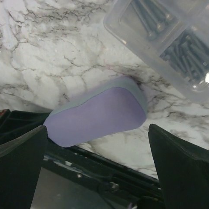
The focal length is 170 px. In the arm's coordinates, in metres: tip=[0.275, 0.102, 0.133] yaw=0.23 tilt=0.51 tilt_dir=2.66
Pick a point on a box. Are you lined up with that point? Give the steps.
Box: pixel (173, 39)
Spot straight below the gripper: (125, 88)
Error right in the image: about 0.045 m
Error up in the image: about 0.058 m
Image right, in the arm's axes = (cos(yaw), sin(yaw)) = (cos(0.23), sin(0.23)) = (0.974, 0.228)
Image up, in the arm's axes = (-sin(yaw), cos(yaw)) = (-0.228, 0.974)
Move = error right * image right + error up * image up = 0.045 * (0.974, 0.228) + 0.058 * (-0.228, 0.974) = (0.031, 0.067) m
Goal = tip + move = (0.275, 0.102) + (0.031, 0.067) = (0.306, 0.169) m
Distance to move = sqrt(0.031^2 + 0.067^2) = 0.074 m
Lined up (within 0.02 m)? 0.074 >= 0.02, so no
